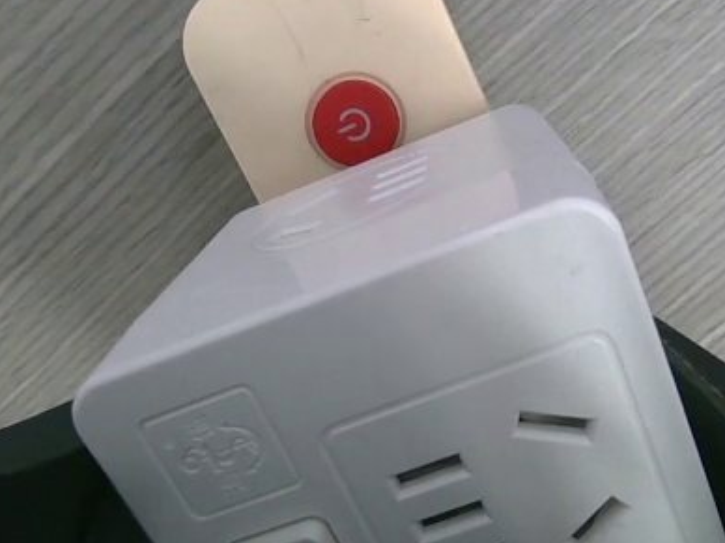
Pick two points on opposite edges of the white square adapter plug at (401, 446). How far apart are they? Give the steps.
Actual span ≈ 5.7 cm
Endpoints: (147, 533), (664, 357)
Apparent span = √((664 − 147)² + (533 − 357)²) = 546 px
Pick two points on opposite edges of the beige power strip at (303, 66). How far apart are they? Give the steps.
Actual span ≈ 4.6 cm
Endpoints: (210, 107), (443, 6)
Apparent span = √((443 − 210)² + (107 − 6)²) = 254 px
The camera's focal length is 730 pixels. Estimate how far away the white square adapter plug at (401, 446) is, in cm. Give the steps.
Distance = focal length × actual span ÷ apparent span = 730 × 5.7 ÷ 546 = 7.6 cm
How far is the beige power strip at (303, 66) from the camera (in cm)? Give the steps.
Distance = focal length × actual span ÷ apparent span = 730 × 4.6 ÷ 254 = 13.2 cm
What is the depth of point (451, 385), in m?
0.073
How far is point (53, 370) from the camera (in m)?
0.166
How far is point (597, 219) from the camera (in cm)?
7.0
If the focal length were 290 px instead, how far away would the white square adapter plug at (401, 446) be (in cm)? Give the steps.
Distance = focal length × actual span ÷ apparent span = 290 × 5.7 ÷ 546 = 3.0 cm
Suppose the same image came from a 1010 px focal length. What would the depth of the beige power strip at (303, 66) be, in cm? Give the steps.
Distance = focal length × actual span ÷ apparent span = 1010 × 4.6 ÷ 254 = 18.3 cm
